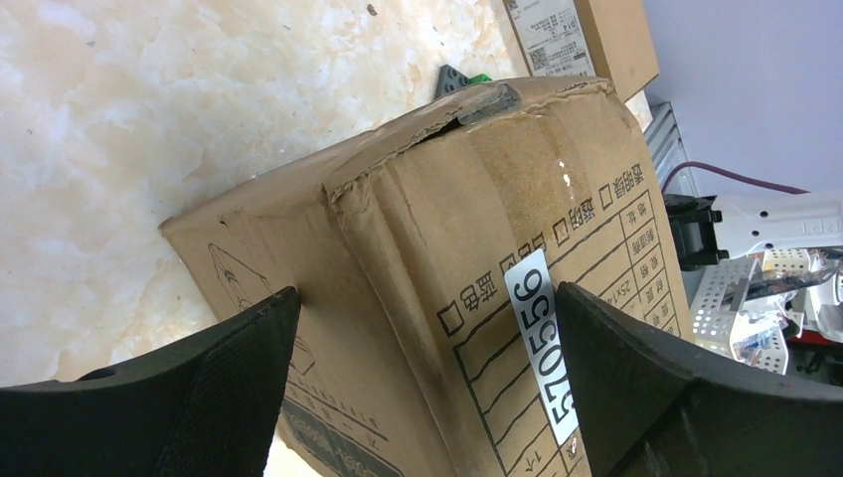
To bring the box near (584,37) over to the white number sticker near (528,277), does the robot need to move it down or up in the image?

down

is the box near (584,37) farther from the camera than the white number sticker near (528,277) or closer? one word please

farther

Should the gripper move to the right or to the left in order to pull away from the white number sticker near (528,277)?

left

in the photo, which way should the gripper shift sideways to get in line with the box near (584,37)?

right

